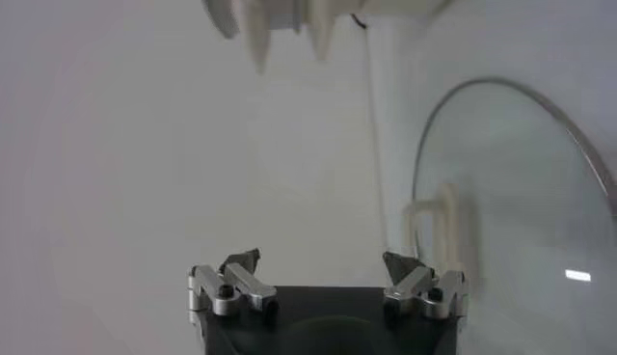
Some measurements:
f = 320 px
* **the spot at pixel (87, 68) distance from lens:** 57 cm
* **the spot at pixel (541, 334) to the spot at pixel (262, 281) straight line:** 45 cm
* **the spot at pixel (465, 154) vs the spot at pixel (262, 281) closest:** the spot at pixel (465, 154)
